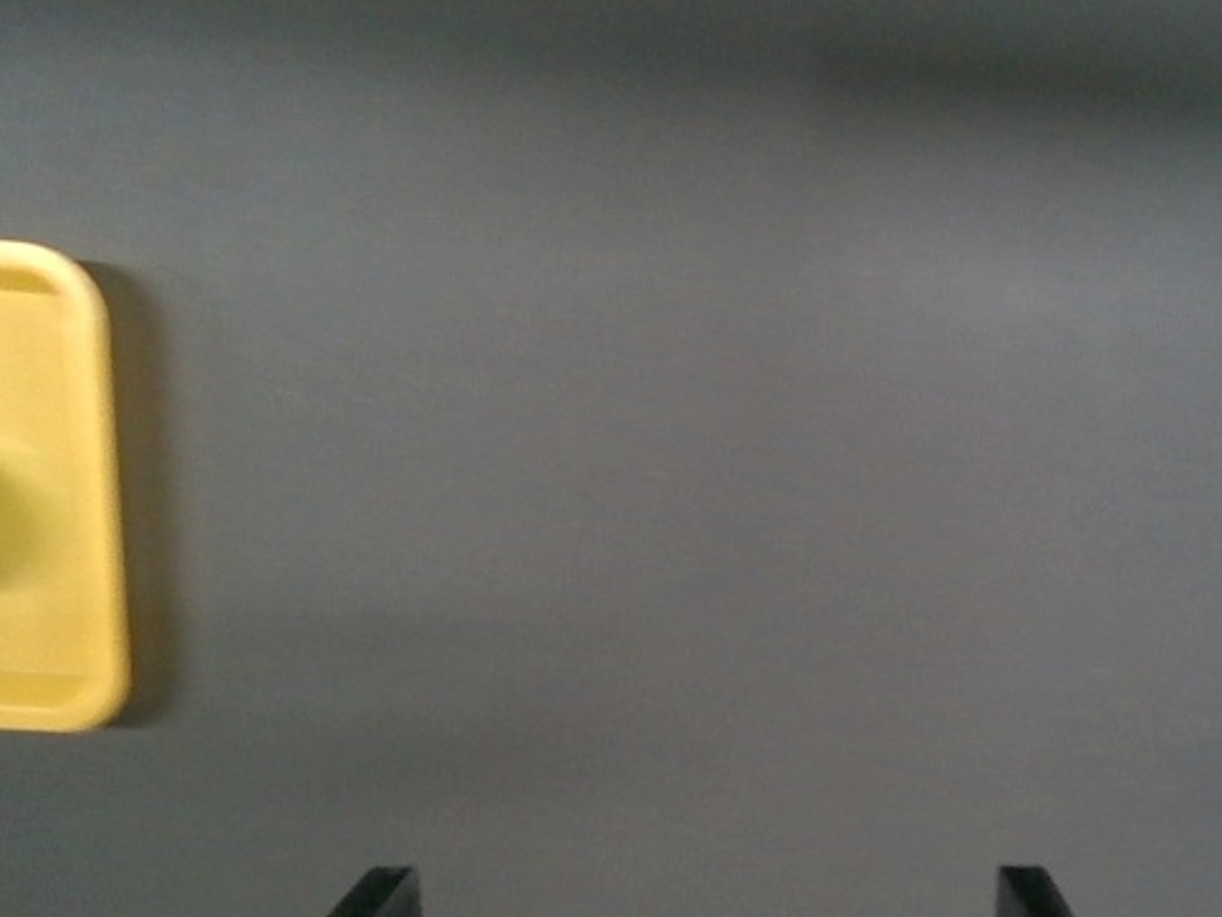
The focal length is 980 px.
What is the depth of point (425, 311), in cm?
53.3
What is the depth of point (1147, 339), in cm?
55.0
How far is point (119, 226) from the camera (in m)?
0.52
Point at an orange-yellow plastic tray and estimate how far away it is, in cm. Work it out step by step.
Pixel: (31, 602)
Opposite edges: (34, 246), (34, 728)
Span in the image = 728 - 246 = 482 px
True span ≈ 26.3 cm
Depth = focal length × true span / span in the image = 980 × 26.3 / 482 = 53.5 cm
